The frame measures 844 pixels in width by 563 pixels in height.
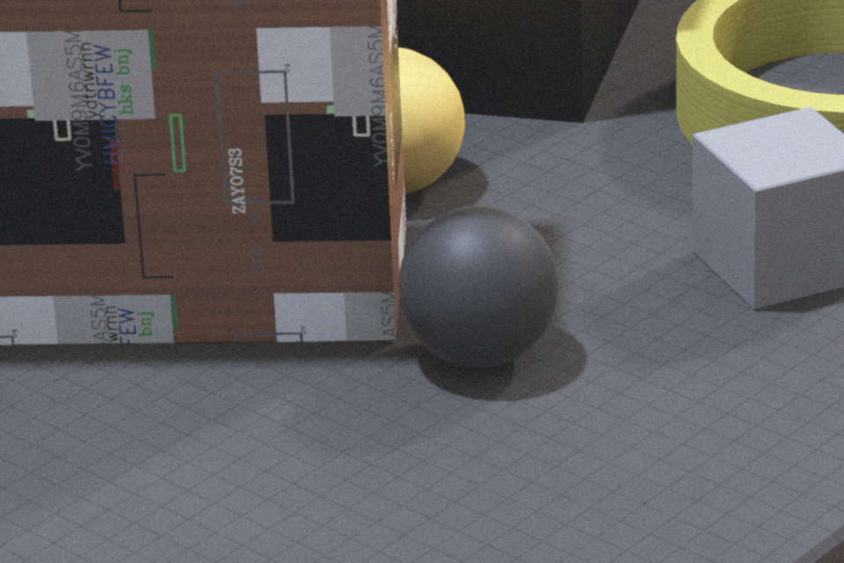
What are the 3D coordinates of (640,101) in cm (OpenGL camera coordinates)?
(6.2, 5.1, -98.7)

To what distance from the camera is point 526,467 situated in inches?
32.35

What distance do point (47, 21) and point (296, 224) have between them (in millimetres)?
80

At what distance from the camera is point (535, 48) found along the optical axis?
0.969 m

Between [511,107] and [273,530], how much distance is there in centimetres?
21.6

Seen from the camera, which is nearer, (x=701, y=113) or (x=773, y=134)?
(x=773, y=134)

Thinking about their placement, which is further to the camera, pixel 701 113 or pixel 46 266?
pixel 701 113

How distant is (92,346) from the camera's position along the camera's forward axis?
2.883 ft

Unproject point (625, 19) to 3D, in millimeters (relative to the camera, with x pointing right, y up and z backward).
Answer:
(60, 77, -1027)

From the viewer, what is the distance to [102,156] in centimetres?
85.2

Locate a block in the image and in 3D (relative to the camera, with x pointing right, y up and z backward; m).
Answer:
(771,206), at (0.087, 0.019, -0.869)

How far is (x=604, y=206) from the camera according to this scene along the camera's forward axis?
93.4cm

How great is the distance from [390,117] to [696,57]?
12.6 cm

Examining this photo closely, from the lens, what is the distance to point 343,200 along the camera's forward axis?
2.805 feet

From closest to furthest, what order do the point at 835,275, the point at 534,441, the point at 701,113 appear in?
the point at 534,441
the point at 835,275
the point at 701,113

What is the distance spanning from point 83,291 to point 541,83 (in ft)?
0.549

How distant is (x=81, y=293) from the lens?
87.1 centimetres

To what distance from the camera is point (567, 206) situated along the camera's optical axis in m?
0.934
